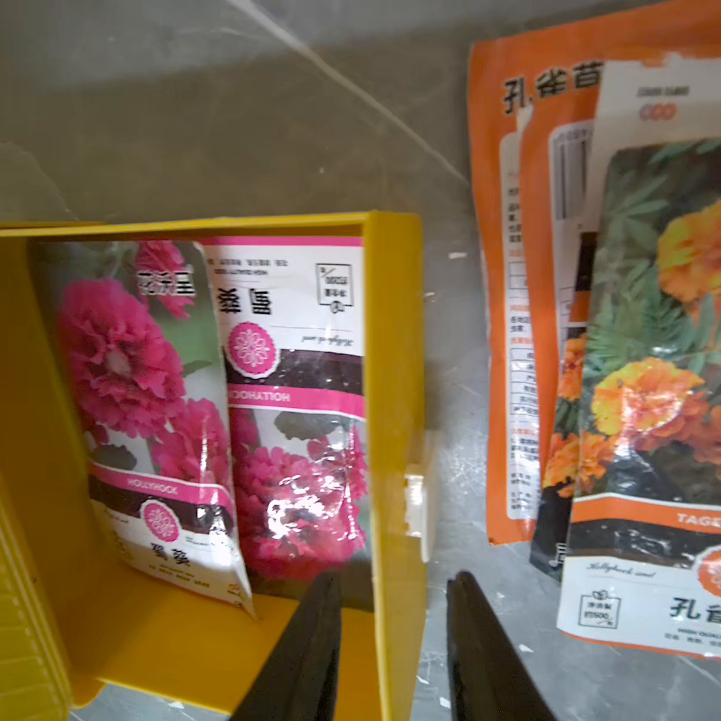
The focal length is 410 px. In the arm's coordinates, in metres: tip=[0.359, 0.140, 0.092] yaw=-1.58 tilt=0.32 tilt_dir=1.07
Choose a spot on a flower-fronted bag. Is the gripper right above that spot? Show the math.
Flower-fronted bag: at (123, 294)
Spot straight below the gripper: (443, 425)
Offset right in the picture ≈ -0.134 m
Offset up in the picture ≈ 0.050 m
Picture right, in the arm's axes = (cos(yaw), sin(yaw)) = (cos(-1.58), sin(-1.58)) = (-0.009, -1.000)
Picture up, in the arm's axes = (-sin(yaw), cos(yaw)) = (1.000, -0.009)
Move = offset right × picture right + offset up × picture up = -0.134 × (-0.009, -1.000) + 0.050 × (1.000, -0.009) = (0.051, 0.134) m
Goal = tip + move = (0.359, 0.140) + (0.051, 0.134) = (0.410, 0.274) m
Distance to move = √(0.051² + 0.134²) = 0.143 m
Lined up (within 0.02 m)? 0.143 ≥ 0.02, so no
